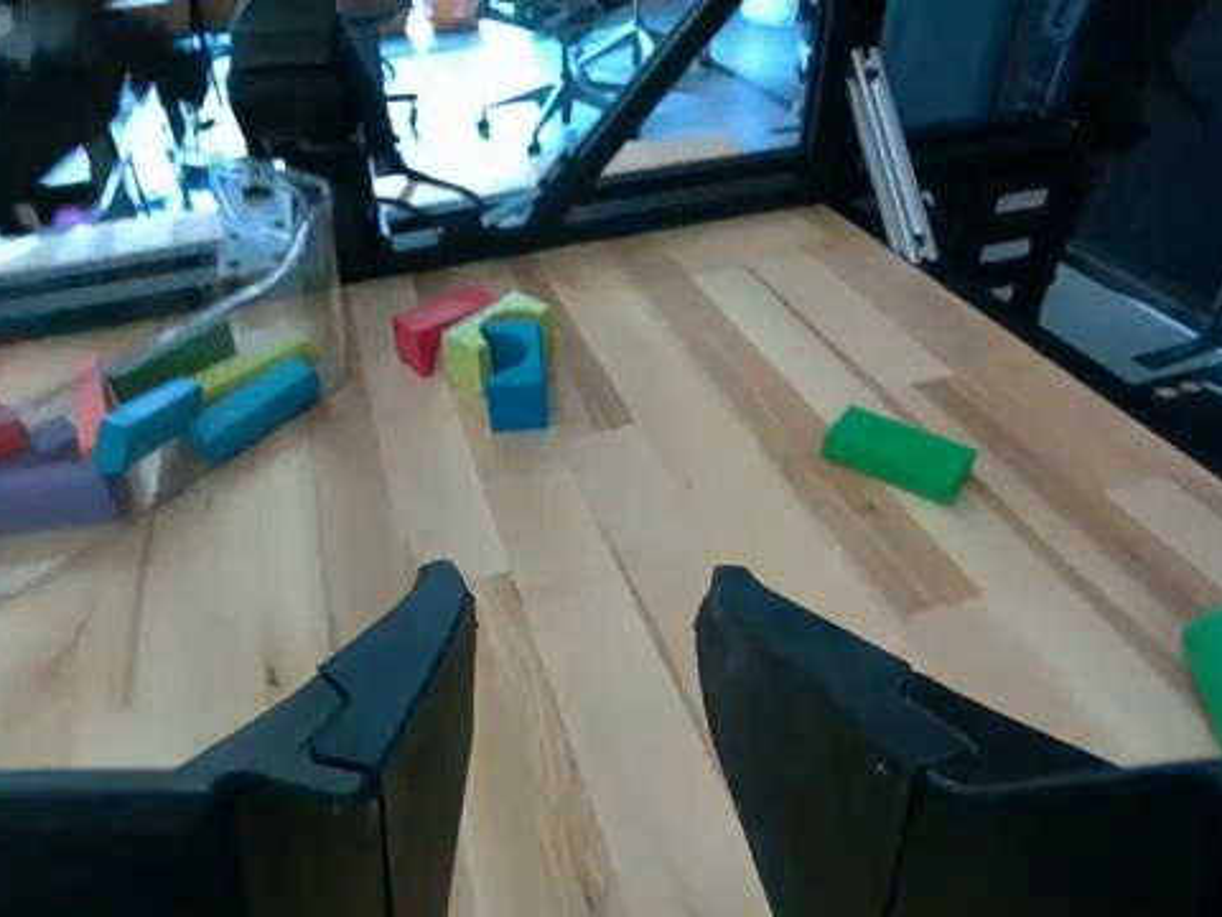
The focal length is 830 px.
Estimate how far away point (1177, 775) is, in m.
0.039
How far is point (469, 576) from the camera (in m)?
0.351
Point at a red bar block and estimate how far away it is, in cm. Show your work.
Position in the image: (456, 304)
Endpoints: (400, 360), (462, 286)
Span in pixels = √((462 - 400)² + (360 - 286)²) = 97 px
Physical span ≈ 5.9 cm
Distance = focal length · physical span / span in pixels = 830 · 5.9 / 97 = 50.5 cm
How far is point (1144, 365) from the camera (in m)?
1.802
